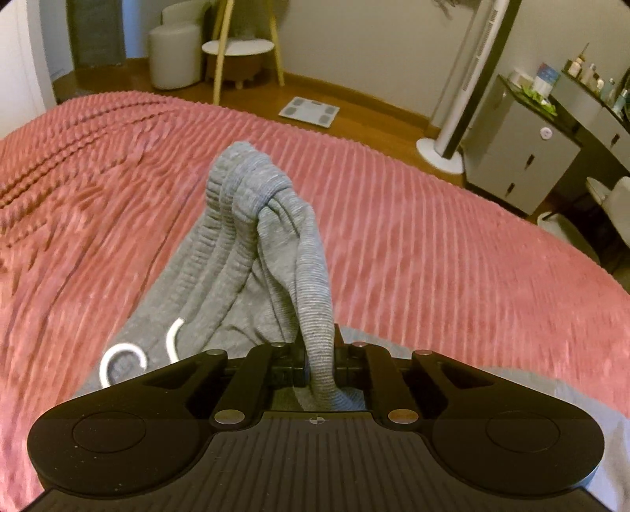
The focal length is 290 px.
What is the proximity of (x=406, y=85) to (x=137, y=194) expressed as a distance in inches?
63.59

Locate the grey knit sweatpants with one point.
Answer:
(252, 252)

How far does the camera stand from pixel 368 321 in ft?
0.822

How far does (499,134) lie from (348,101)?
93.6 cm

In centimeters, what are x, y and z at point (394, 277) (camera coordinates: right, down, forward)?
(7.2, 1.6, 27.7)

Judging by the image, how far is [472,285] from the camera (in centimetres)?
28.7

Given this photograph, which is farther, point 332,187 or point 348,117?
point 348,117

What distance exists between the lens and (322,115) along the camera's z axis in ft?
4.771

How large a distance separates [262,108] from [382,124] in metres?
0.666

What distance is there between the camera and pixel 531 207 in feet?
3.893

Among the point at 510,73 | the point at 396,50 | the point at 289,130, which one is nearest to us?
the point at 289,130

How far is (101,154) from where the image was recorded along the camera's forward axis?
29.9 centimetres

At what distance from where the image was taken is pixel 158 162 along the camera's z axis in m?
0.308

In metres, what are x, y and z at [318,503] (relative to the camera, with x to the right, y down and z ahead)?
(0.000, 0.042, 0.038)

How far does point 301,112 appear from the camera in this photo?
4.747 ft

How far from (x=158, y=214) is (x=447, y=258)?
0.308 metres

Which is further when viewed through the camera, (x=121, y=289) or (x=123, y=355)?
(x=121, y=289)

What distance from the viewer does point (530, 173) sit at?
1.058m

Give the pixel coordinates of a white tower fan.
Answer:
(468, 79)
